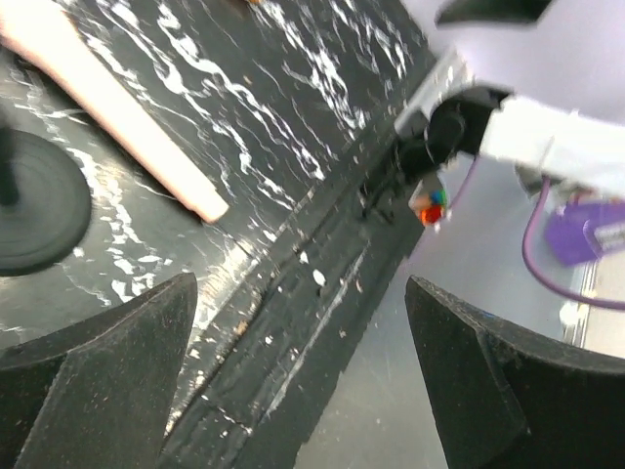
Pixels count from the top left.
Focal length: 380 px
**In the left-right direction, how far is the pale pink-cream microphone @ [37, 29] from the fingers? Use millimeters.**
Left by 198 millimeters.

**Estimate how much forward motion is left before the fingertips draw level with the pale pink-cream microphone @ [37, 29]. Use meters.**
0.217 meters.

